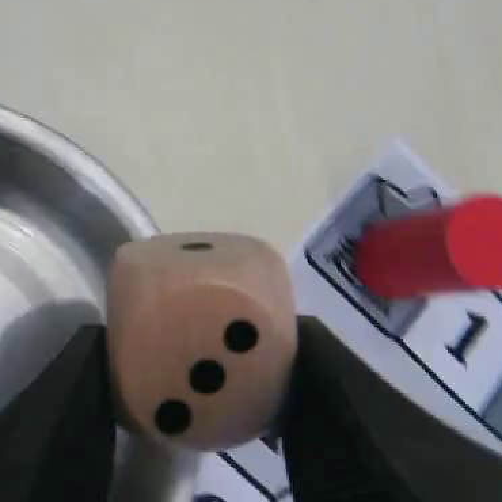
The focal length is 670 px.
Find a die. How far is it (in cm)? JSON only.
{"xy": [201, 301], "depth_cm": 10.9}
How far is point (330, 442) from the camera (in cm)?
8.8
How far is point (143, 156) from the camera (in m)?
0.25
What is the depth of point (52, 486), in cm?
7.3
